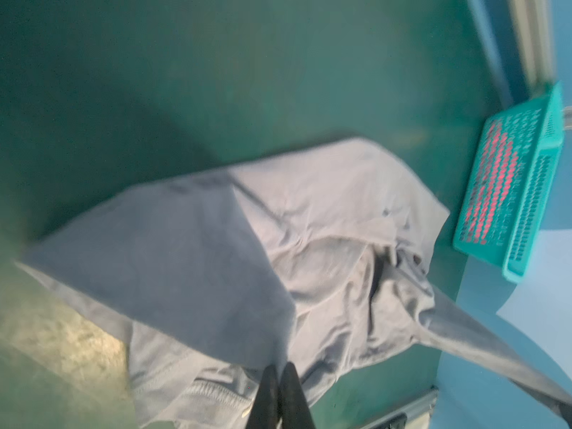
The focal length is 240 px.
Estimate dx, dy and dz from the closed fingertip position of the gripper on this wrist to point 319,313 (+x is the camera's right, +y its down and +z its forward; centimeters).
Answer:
(4.5, 6.2, 21.0)

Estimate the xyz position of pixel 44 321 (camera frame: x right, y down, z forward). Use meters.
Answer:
(-0.152, 0.063, 0.143)

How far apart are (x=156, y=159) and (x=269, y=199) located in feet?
0.320

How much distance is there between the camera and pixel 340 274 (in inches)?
11.32

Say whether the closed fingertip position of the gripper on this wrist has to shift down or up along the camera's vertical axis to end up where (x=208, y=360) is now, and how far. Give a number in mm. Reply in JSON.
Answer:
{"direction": "down", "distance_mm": 61}

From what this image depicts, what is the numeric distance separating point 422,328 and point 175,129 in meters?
0.372

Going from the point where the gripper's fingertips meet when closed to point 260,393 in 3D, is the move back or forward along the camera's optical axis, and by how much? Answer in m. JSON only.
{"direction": "back", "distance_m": 0.018}

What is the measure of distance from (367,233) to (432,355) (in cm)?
51.7

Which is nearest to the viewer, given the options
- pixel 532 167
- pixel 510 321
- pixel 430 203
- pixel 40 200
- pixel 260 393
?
pixel 260 393

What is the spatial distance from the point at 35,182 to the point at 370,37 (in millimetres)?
332

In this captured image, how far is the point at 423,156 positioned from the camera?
411 mm

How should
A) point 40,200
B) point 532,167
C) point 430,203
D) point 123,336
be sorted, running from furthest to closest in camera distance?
point 532,167 > point 430,203 > point 123,336 > point 40,200

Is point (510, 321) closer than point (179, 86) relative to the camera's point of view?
No

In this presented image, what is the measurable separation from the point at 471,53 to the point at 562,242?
18.50 inches

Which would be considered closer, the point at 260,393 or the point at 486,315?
the point at 260,393

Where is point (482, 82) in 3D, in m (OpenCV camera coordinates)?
(0.398, -0.248, 0.512)

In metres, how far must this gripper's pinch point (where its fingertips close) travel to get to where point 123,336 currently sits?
0.142

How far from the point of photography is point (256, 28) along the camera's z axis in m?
0.204

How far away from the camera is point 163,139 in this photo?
0.172 metres

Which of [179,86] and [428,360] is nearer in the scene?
[179,86]

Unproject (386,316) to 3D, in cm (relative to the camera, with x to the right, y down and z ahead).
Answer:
(15.2, 14.5, 35.9)

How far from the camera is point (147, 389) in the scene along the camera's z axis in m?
0.176

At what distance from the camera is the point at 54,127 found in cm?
13.7

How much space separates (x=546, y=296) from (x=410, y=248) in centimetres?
48.4

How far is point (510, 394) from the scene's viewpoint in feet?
1.816

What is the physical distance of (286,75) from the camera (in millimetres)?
227

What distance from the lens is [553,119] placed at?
1.747ft
